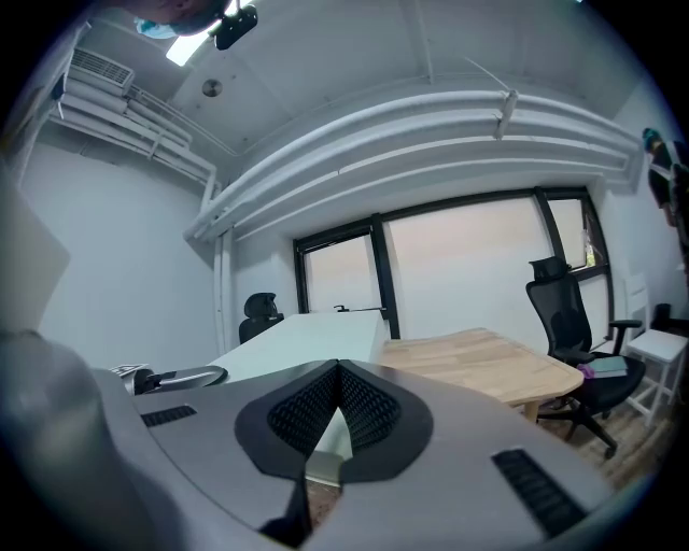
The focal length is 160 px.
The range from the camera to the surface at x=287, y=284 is five feet.
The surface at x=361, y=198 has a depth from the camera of four feet.
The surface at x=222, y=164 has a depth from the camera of six feet.
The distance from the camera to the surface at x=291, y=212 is five feet.
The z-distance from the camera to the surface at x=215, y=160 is five feet.
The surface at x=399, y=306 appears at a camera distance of four feet.
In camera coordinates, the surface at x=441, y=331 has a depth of four feet.
